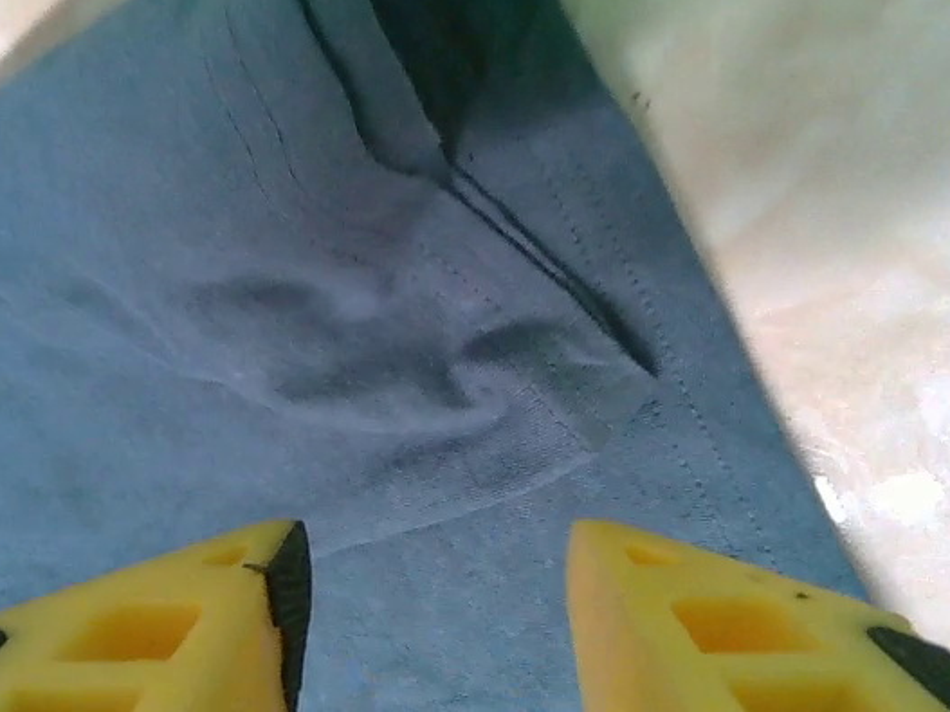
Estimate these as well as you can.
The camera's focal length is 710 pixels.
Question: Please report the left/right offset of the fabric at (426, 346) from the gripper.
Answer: left by 0.002 metres

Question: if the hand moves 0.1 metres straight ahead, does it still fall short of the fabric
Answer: no

